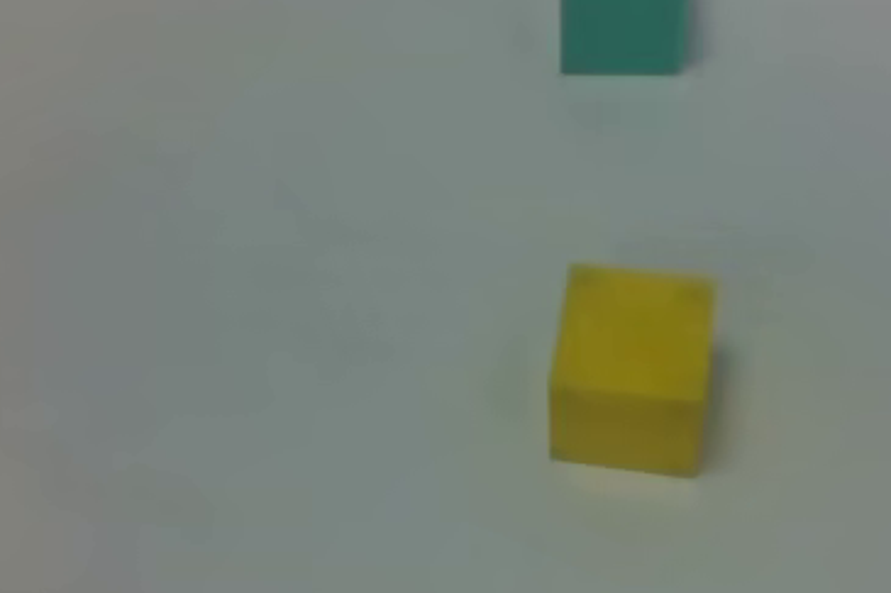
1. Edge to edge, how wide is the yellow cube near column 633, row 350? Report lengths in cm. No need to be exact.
In reality, the yellow cube near column 633, row 350 is 4 cm wide.
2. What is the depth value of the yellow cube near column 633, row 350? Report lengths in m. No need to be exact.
The distance between the lens and the yellow cube near column 633, row 350 is 0.37 m.
